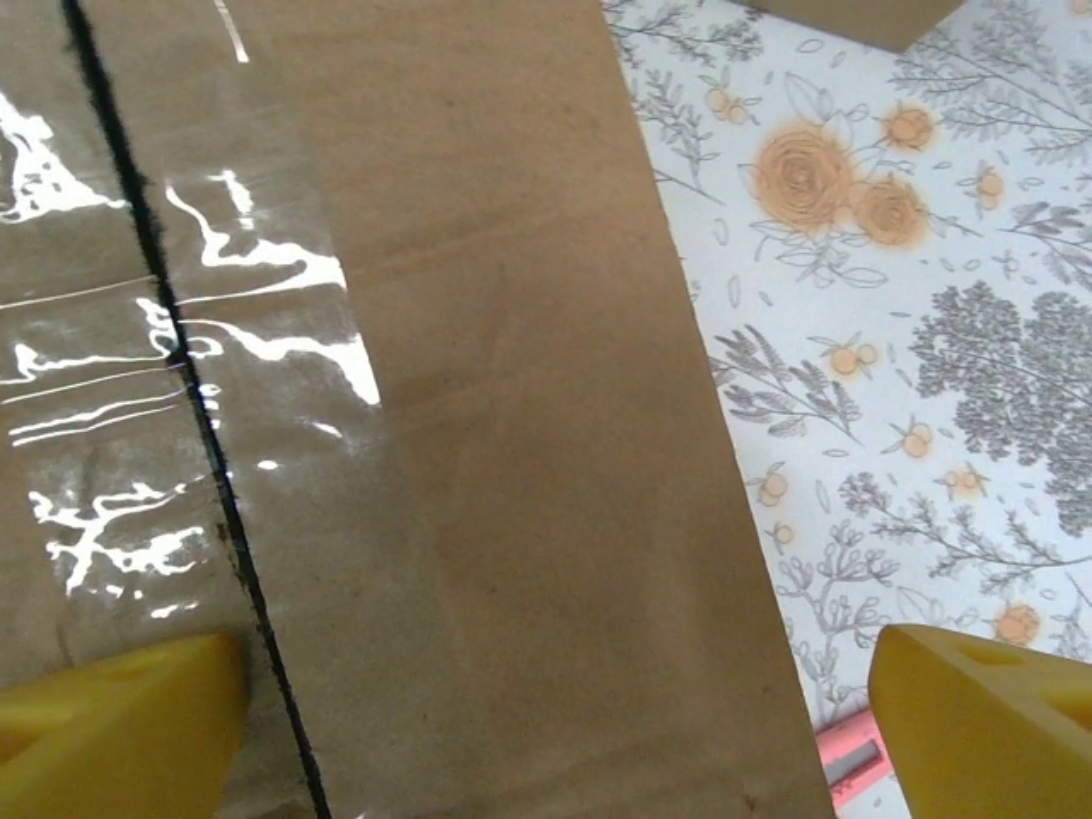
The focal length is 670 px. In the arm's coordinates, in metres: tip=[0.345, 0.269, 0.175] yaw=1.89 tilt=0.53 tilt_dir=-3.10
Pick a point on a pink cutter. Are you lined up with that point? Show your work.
Pink cutter: pixel (855, 732)
Where the gripper would land: (559, 662)
Error right in the image ≈ 0.147 m
Error up in the image ≈ -0.084 m
Image right, in the arm's axes = (cos(yaw), sin(yaw)) = (cos(1.89), sin(1.89)) = (-0.314, 0.949)
Image up, in the arm's axes = (-sin(yaw), cos(yaw)) = (-0.949, -0.314)
Move = error right * image right + error up * image up = 0.147 * (-0.314, 0.949) + (-0.084) * (-0.949, -0.314) = (0.034, 0.166) m
New position = tip + move = (0.345, 0.269) + (0.034, 0.166) = (0.379, 0.435) m
Length of the move = sqrt(0.034^2 + 0.166^2) = 0.169 m
Lined up (within 0.02 m)? 0.169 >= 0.02, so no
